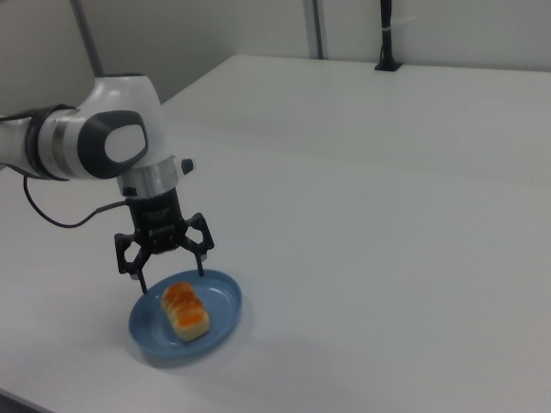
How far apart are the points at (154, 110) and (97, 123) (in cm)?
10.9
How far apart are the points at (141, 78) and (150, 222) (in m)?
0.22
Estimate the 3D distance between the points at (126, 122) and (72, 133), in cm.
7.1
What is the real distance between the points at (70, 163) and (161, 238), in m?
0.21
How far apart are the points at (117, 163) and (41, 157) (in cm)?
10.4
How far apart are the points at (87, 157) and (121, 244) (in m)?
0.20
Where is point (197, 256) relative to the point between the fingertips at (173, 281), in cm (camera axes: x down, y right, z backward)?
-4.2, 4.1, 0.7
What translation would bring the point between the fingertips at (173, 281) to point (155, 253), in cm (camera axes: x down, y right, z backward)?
-5.2, -2.0, 3.7
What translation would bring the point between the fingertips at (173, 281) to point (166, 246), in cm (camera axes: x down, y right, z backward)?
-6.2, -0.3, 3.4
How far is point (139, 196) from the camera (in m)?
0.86
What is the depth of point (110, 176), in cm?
78.0
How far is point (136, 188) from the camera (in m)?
0.85
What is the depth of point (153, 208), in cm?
87.4
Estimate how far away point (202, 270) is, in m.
0.96
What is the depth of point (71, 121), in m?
0.76
